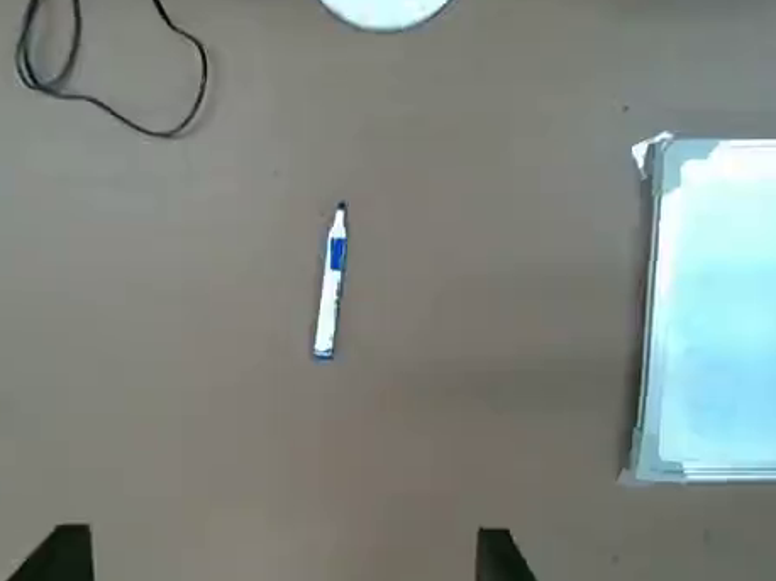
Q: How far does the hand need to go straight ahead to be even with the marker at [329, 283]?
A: 427mm along the approach axis.
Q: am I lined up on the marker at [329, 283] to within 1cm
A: No.
